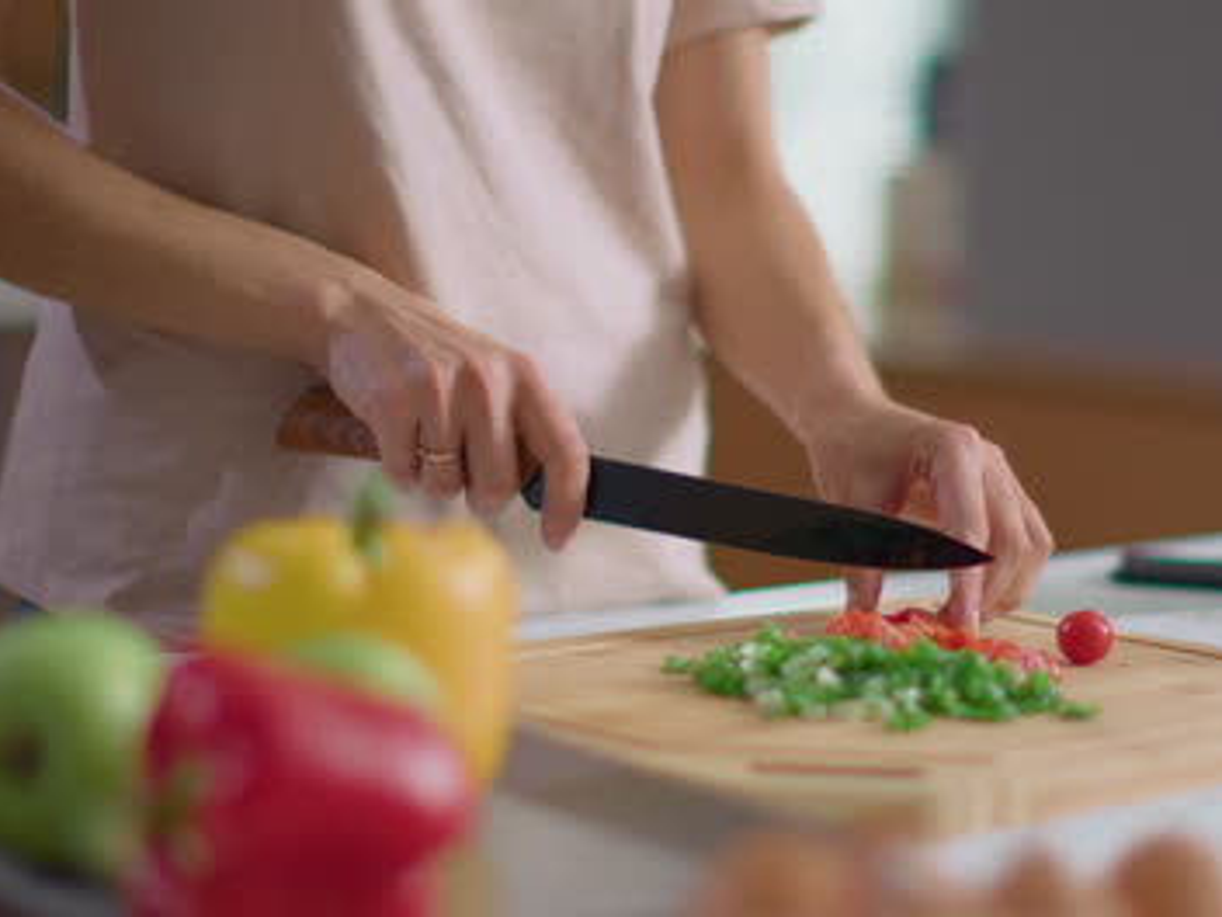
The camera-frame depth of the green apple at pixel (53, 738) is 816 millimeters.
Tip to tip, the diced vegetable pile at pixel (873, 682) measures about 165 millimeters.
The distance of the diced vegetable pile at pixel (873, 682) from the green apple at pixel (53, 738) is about 378 millimeters.
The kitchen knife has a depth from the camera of 1225 millimeters.
